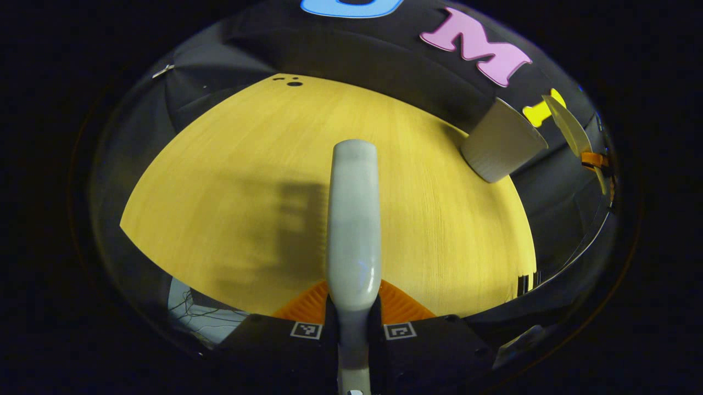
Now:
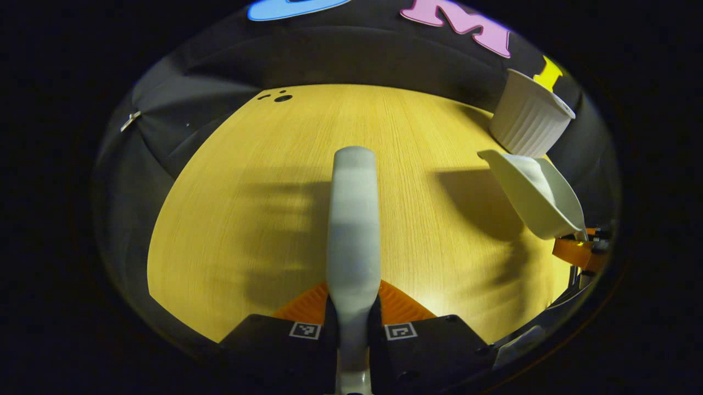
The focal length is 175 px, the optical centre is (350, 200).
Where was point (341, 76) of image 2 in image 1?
[345, 76]
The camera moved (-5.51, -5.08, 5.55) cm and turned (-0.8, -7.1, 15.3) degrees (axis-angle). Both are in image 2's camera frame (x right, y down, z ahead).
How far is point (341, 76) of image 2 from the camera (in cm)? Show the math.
Same point in image 1: (345, 76)
Lens distortion: too large to triangulate
Depth by eye ≈ 36.2 cm
